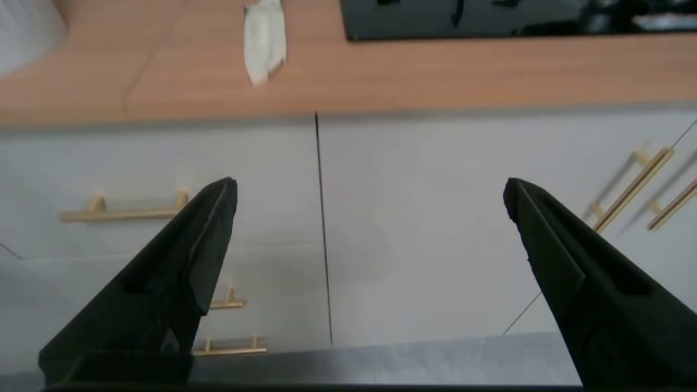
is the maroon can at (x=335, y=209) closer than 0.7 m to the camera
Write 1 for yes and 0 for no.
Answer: not in this picture
